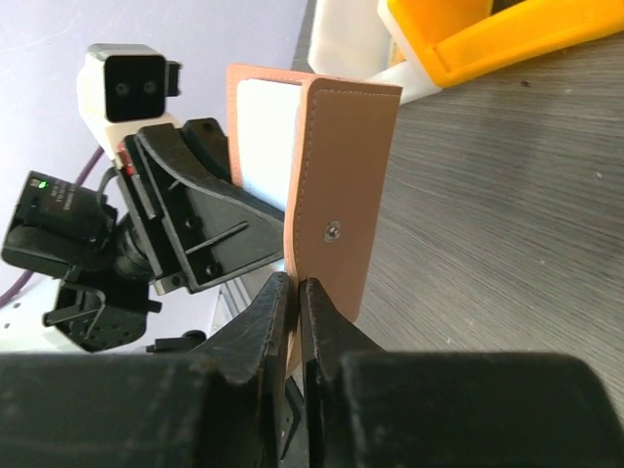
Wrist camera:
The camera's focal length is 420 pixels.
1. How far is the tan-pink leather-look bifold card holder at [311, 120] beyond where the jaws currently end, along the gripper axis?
2.1 cm
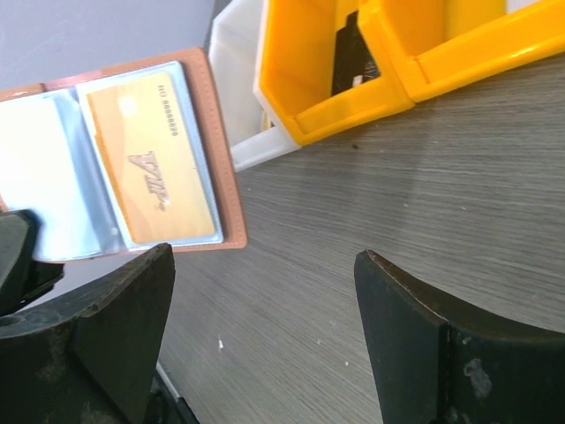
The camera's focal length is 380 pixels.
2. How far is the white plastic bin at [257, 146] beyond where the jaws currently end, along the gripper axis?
21.9 cm
